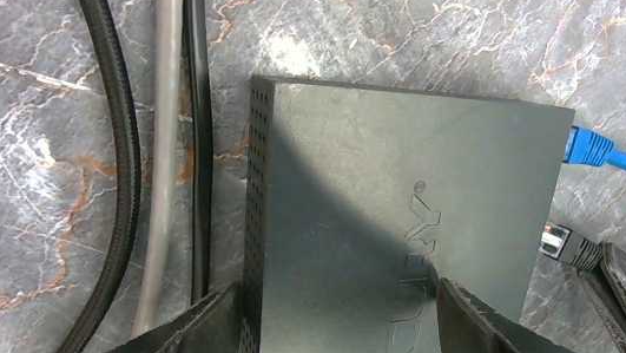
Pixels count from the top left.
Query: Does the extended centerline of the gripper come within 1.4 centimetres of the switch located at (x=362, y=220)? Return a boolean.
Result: False
